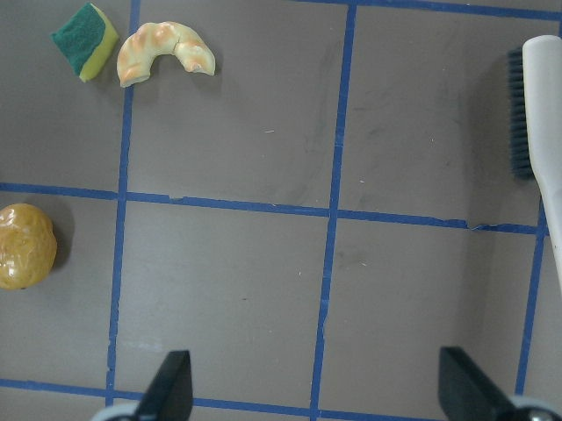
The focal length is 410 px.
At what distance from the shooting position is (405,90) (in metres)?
0.46

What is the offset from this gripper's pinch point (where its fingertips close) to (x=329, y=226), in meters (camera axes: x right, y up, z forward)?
(0.042, 0.041, 0.308)

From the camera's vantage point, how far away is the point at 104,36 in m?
0.44

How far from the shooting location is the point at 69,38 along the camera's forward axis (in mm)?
438

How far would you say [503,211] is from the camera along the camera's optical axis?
18.22 inches

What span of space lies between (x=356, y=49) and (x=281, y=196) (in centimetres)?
18.5

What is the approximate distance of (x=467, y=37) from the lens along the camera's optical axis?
45.1 centimetres

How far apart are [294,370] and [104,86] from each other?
0.40m

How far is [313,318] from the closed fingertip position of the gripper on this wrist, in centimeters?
32.3

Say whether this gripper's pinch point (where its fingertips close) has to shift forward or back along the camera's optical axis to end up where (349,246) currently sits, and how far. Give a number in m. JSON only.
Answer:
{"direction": "forward", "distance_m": 0.309}

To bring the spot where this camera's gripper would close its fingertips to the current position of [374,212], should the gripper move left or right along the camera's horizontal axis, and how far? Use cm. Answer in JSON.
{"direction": "right", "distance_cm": 9.3}

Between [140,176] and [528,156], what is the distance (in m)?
0.44

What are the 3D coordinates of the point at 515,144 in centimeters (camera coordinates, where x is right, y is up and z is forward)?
(26.3, 7.6, 45.8)

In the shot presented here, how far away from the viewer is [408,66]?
0.45 metres

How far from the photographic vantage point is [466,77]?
1.490ft

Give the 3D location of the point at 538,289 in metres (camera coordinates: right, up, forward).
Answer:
(0.295, -0.090, 0.467)

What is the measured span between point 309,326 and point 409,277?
12.9cm

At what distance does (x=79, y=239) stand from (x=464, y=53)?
0.49 metres

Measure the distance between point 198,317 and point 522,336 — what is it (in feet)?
1.24

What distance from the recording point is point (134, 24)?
0.47 m

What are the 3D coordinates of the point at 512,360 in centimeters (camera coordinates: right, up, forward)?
(26.8, -17.4, 47.3)

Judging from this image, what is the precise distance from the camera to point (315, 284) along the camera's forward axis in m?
0.47
